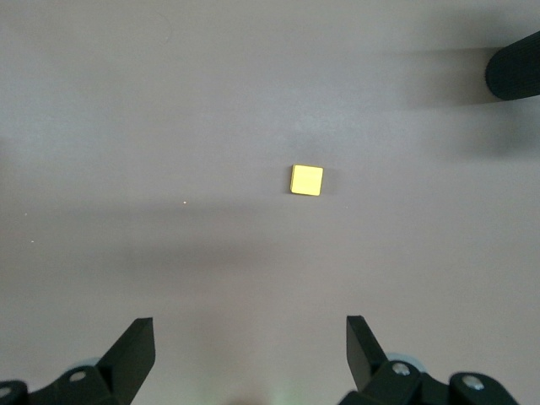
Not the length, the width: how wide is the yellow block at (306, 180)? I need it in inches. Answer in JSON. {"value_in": 2.1}
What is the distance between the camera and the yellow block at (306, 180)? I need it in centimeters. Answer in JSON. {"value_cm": 58.1}
